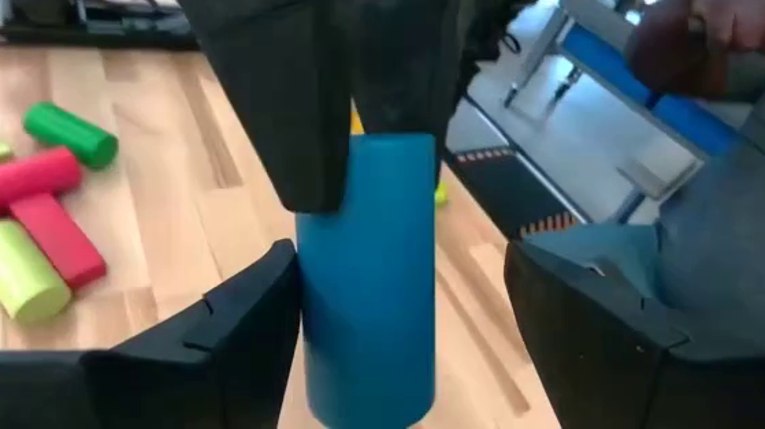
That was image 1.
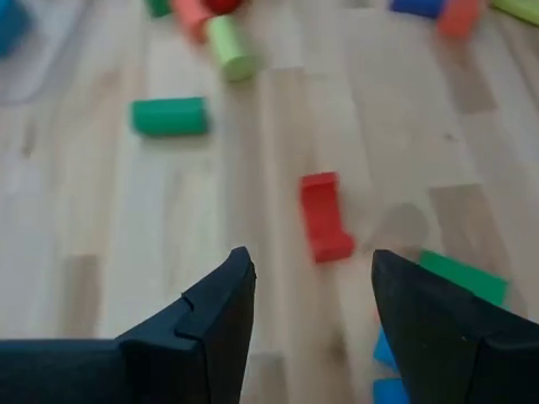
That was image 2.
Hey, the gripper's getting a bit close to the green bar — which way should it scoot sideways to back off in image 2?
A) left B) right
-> A
